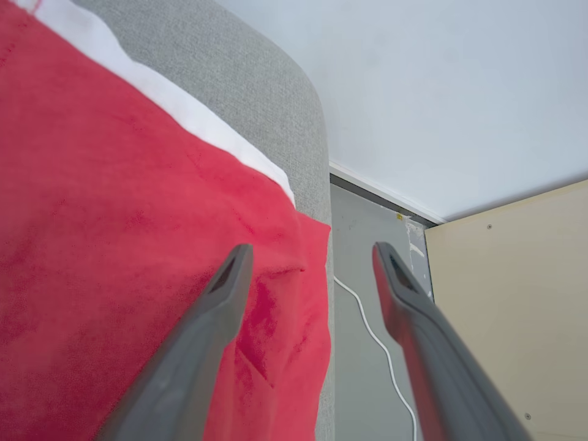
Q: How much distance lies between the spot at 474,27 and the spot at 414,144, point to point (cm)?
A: About 24.6 cm.
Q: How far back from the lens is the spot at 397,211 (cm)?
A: About 88.5 cm.
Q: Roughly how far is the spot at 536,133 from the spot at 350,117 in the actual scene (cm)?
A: About 37.4 cm.
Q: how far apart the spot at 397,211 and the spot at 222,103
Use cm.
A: About 75.1 cm.
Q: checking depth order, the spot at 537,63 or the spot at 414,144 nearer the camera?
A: The spot at 537,63.
